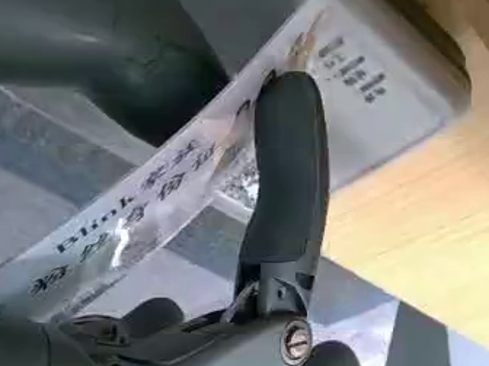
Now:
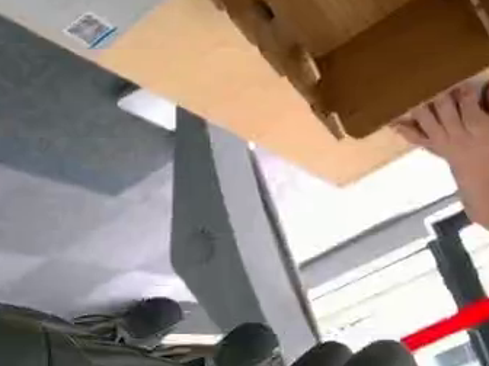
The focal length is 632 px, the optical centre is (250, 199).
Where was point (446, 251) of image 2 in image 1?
out of view
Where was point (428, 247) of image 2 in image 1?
out of view
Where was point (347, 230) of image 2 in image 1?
out of view
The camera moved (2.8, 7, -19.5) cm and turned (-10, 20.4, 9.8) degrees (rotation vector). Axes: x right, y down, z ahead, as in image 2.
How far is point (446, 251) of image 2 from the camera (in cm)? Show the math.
Match in image 1: out of view, so can't triangulate
Depth by eye ≈ 365.0 cm
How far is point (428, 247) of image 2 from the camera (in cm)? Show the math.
Match in image 1: out of view, so can't triangulate
Depth by eye ≈ 371.3 cm
